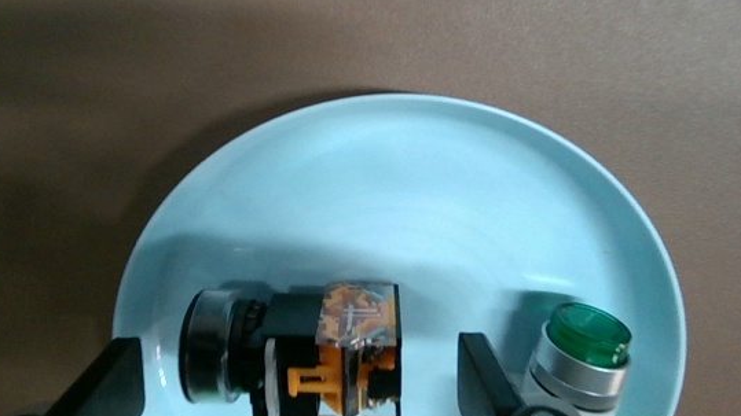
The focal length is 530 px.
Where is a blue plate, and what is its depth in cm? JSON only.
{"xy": [457, 201], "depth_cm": 17.4}
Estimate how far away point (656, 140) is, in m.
0.170
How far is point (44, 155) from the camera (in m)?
0.176
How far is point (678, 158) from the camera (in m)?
0.171
